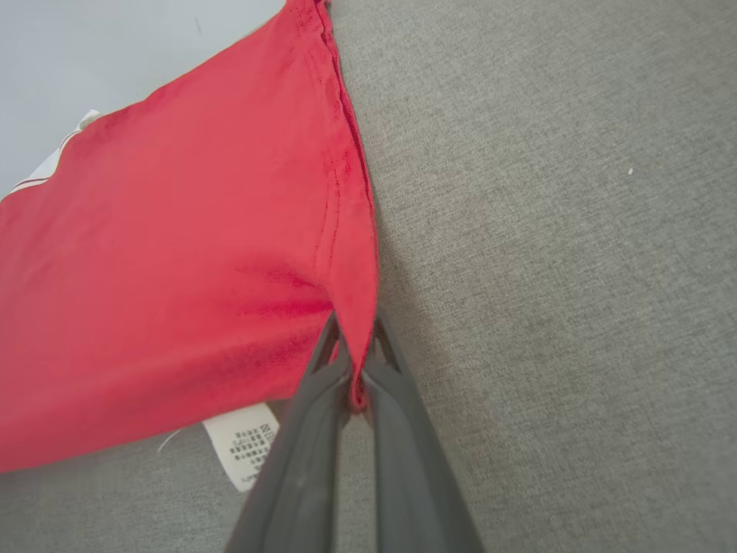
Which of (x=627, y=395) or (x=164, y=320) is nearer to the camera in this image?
(x=627, y=395)

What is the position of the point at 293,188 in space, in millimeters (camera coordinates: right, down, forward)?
(-38, -44, 194)

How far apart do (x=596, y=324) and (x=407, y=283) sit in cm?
6.5

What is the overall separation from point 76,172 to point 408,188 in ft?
1.029

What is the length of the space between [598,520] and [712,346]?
0.057 meters

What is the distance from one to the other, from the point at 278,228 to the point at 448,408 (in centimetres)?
11.5

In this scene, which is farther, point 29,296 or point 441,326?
point 29,296

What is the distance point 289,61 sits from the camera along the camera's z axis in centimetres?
25.6

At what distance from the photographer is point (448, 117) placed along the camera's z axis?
175mm

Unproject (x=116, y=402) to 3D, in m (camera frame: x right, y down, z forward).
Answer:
(-0.118, 0.059, 0.169)

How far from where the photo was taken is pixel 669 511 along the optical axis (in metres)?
0.089

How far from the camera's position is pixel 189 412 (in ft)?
0.524

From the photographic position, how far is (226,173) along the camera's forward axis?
0.736 feet

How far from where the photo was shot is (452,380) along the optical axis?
0.408 feet

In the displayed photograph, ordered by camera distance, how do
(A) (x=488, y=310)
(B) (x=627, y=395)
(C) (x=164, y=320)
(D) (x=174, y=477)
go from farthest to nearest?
(C) (x=164, y=320) > (D) (x=174, y=477) > (A) (x=488, y=310) > (B) (x=627, y=395)

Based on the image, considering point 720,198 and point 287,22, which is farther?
point 287,22

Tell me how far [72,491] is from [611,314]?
9.72 inches

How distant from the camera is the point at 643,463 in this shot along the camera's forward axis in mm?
95

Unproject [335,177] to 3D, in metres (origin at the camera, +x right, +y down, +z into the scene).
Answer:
(-0.016, -0.047, 0.185)

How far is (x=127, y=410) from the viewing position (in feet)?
0.552

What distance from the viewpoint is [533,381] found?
4.52 inches

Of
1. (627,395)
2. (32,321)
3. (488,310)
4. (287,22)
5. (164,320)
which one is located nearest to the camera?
(627,395)

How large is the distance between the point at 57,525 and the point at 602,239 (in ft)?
0.884
